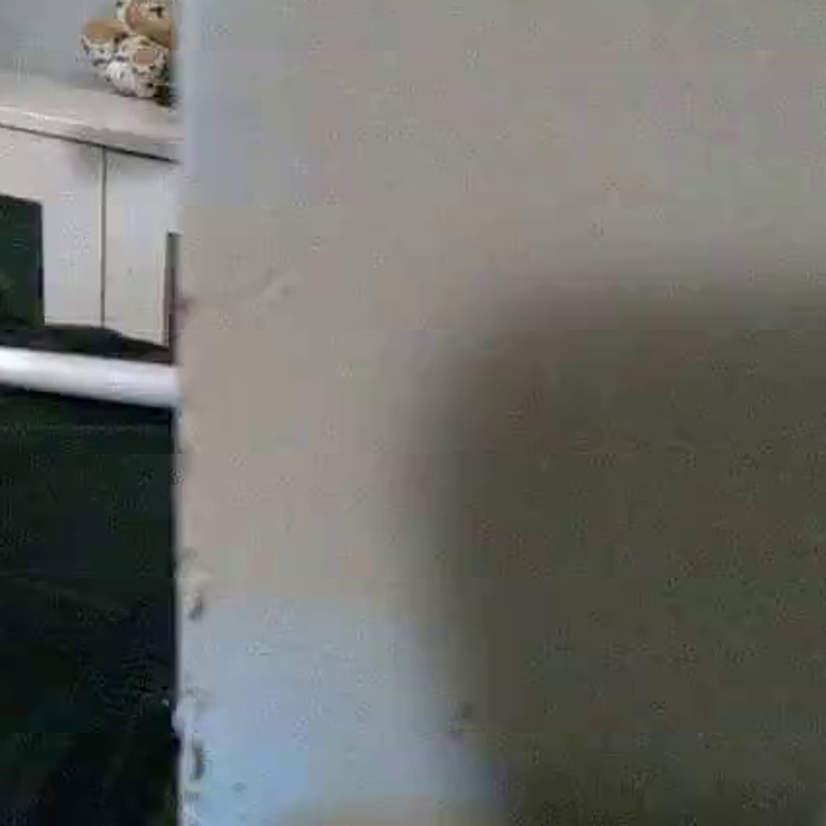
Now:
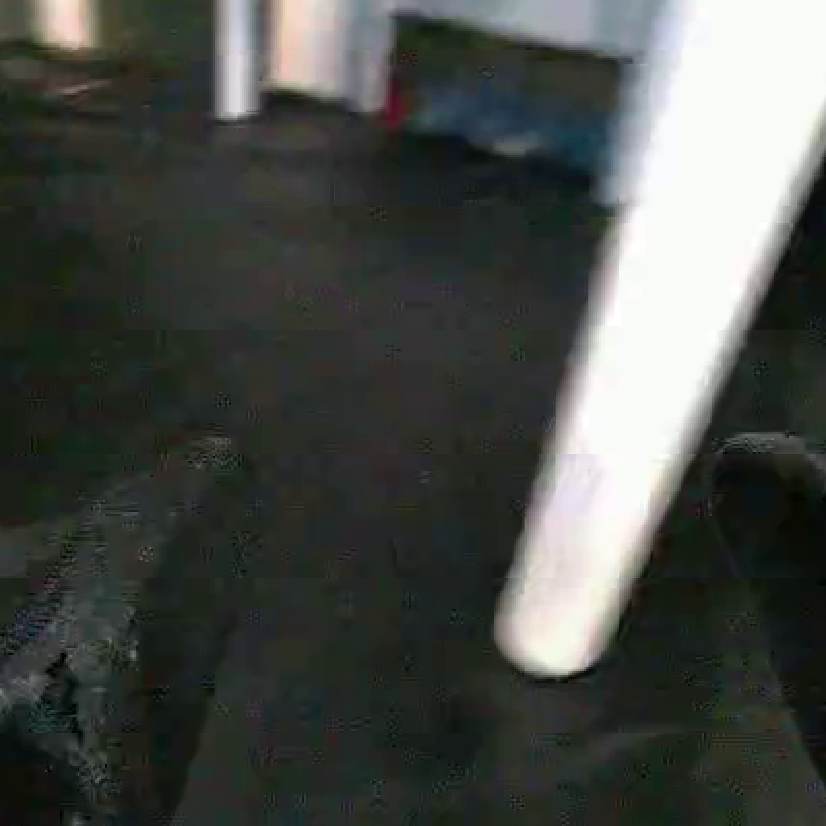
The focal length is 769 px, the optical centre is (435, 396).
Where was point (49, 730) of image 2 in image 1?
on the gripper
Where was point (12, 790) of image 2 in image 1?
on the gripper
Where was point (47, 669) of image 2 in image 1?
on the gripper
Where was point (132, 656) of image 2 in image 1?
on the gripper
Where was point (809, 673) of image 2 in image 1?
on the gripper
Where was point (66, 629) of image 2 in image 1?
on the gripper
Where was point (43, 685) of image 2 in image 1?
on the gripper
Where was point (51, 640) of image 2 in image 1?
on the gripper
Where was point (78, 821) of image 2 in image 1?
on the gripper
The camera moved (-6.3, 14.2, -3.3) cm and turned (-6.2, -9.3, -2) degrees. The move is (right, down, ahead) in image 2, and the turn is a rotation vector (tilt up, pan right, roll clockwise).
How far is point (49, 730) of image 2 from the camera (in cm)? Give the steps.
In image 1: it moves with the camera, so can't triangulate
Estimated depth: about 5.8 cm
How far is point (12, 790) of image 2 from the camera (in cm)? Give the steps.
In image 1: it moves with the camera, so can't triangulate
Estimated depth: about 5.5 cm
